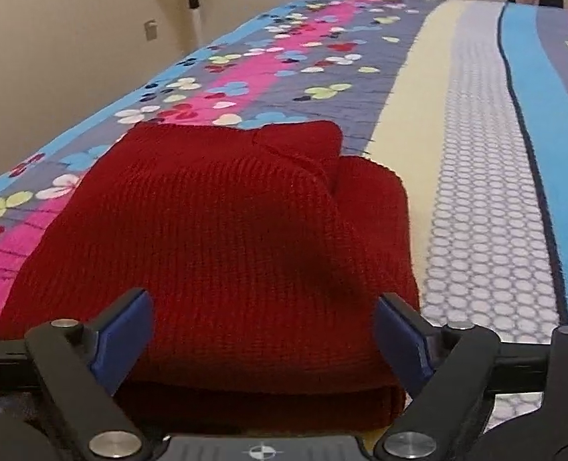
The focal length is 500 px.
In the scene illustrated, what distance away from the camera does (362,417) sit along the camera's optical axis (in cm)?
25.2

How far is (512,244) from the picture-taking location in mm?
390

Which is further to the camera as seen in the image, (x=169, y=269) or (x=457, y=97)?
(x=457, y=97)

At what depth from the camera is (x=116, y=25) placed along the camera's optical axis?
6.190ft

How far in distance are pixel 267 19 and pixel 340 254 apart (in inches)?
47.71

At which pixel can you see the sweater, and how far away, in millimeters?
[236, 242], 279 millimeters

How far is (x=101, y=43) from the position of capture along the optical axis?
182.6cm

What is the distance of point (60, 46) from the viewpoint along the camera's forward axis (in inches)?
63.94

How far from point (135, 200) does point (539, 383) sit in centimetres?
26.6

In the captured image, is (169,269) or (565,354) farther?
(169,269)

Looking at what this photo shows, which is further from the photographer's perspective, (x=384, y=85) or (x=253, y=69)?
(x=253, y=69)

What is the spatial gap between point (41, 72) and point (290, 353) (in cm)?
168.9

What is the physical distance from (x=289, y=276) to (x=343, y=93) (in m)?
0.544

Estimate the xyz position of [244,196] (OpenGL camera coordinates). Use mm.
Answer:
(-23, 20, -290)

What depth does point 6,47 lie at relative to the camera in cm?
138.6

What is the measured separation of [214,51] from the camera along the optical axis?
1046 mm

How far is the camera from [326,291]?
0.254 metres

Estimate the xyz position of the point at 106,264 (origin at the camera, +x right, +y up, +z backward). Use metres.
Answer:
(-0.103, -0.021, -0.282)
